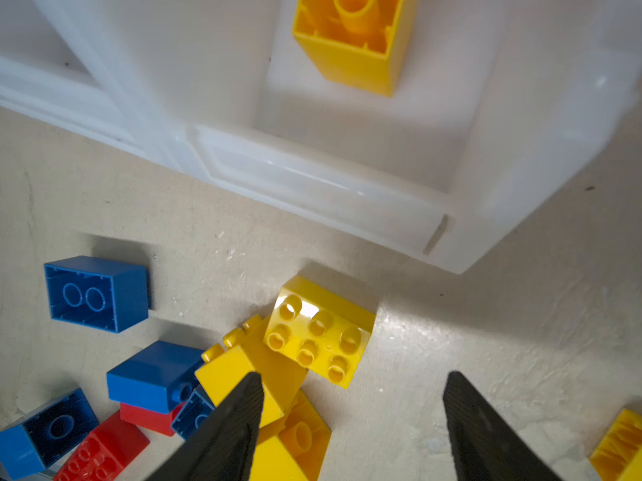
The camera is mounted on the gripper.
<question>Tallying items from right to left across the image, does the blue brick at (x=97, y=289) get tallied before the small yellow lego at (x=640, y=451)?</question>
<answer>no</answer>
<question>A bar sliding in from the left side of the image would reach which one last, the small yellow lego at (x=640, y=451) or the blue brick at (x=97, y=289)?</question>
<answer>the small yellow lego</answer>
